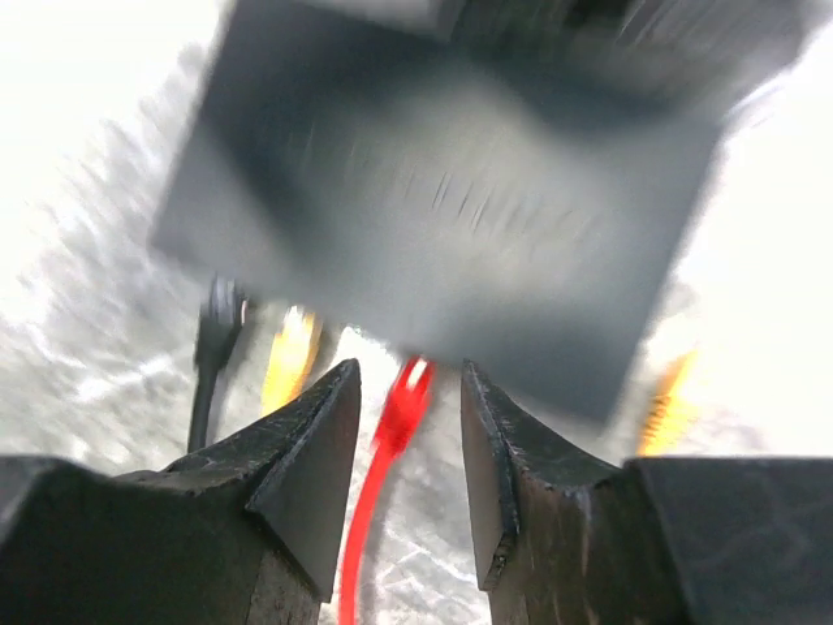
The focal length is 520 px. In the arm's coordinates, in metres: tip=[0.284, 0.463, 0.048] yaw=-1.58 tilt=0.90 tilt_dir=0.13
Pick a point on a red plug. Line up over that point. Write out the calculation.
Red plug: pixel (409, 396)
Going straight down, the gripper lands at: (421, 366)
Offset right in the image ≈ -0.004 m
Offset up in the image ≈ -0.010 m
Image right, in the arm's axes = (cos(yaw), sin(yaw)) = (cos(-1.58), sin(-1.58)) = (-0.009, -1.000)
Image up, in the arm's axes = (-sin(yaw), cos(yaw)) = (1.000, -0.009)
Move = offset right · image right + offset up · image up = -0.004 · (-0.009, -1.000) + (-0.010) · (1.000, -0.009) = (-0.010, 0.004) m
New position = tip + move = (0.284, 0.463) + (-0.010, 0.004) = (0.274, 0.467) m
Distance to move = √((-0.010)² + 0.004²) = 0.011 m
Lined up to begin with (within 0.02 m)? 0.011 < 0.02, so yes
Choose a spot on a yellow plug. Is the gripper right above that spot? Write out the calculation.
Yellow plug: pixel (293, 345)
Going straight down, the gripper lands at: (421, 366)
Offset right in the image ≈ -0.044 m
Offset up in the image ≈ 0.007 m
Image right, in the arm's axes = (cos(yaw), sin(yaw)) = (cos(-1.58), sin(-1.58)) = (-0.009, -1.000)
Image up, in the arm's axes = (-sin(yaw), cos(yaw)) = (1.000, -0.009)
Move = offset right · image right + offset up · image up = -0.044 · (-0.009, -1.000) + 0.007 · (1.000, -0.009) = (0.007, 0.044) m
New position = tip + move = (0.284, 0.463) + (0.007, 0.044) = (0.291, 0.507) m
Distance to move = √(0.007² + 0.044²) = 0.045 m
Lined up (within 0.02 m)? 0.045 ≥ 0.02, so no
